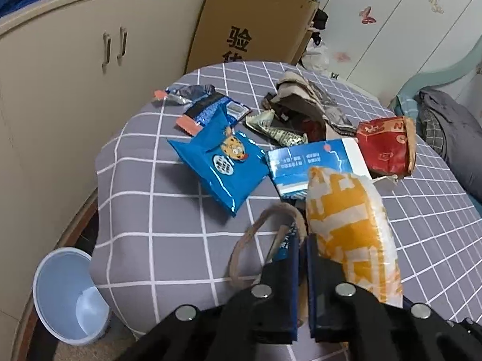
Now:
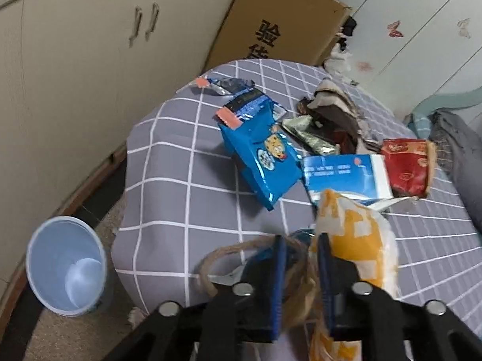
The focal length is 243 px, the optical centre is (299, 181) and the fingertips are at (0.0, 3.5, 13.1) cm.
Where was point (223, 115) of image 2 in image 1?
[183, 123]
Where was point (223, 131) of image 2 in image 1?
[172, 144]
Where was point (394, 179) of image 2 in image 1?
[373, 161]
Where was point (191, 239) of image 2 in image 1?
[155, 247]
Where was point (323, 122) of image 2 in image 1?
[290, 114]
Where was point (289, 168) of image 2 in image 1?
[253, 167]
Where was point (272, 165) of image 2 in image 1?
[232, 168]
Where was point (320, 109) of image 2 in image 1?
[283, 102]
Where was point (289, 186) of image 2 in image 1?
[256, 184]
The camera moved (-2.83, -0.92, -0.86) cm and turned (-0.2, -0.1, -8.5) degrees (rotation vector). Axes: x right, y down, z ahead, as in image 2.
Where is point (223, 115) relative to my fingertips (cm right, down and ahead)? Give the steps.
Match in image 1: (183, 123)
Lens distortion: too large to triangulate
Estimated depth ≈ 21.5 cm
Right of the camera ≈ -7.1 cm
Down from the camera ≈ -6.2 cm
From the fingertips = (right, down, depth) - fingertips = (-7.1, -6.2, 21.5) - (0.0, 3.5, 13.1) = (-7.1, -9.7, 8.4) cm
Would closing now pinch that exact spot? no
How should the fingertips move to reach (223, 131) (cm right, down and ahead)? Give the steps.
Match in image 1: (172, 144)
Lens distortion: too large to triangulate
Estimated depth ≈ 16.2 cm
Right of the camera ≈ -5.3 cm
Down from the camera ≈ -3.5 cm
From the fingertips = (right, down, depth) - fingertips = (-5.3, -3.5, 16.2) - (0.0, 3.5, 13.1) = (-5.3, -7.0, 3.1) cm
Would closing now pinch that exact spot? no
